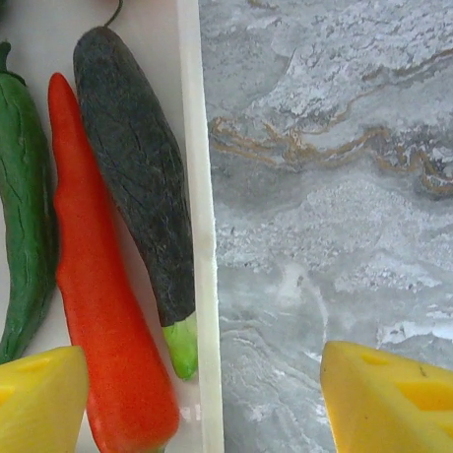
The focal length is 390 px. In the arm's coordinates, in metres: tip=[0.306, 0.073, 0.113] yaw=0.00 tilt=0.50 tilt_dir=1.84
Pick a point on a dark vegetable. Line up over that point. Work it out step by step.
Dark vegetable: pixel (16, 142)
Spot straight below the gripper: (231, 296)
Error right in the picture ≈ -0.096 m
Error up in the picture ≈ 0.076 m
Picture right, in the arm's axes = (cos(yaw), sin(yaw)) = (cos(0.00), sin(0.00)) = (1.000, 0.000)
Picture up, in the arm's axes = (-sin(yaw), cos(yaw)) = (0.000, 1.000)
Move = error right * picture right + error up * picture up = -0.096 * (1.000, 0.000) + 0.076 * (0.000, 1.000) = (-0.096, 0.076) m
New position = tip + move = (0.306, 0.073) + (-0.096, 0.076) = (0.210, 0.149) m
Length of the move = sqrt((-0.096)^2 + 0.076^2) = 0.122 m
Already lined up (within 0.02 m)? 0.122 >= 0.02, so no
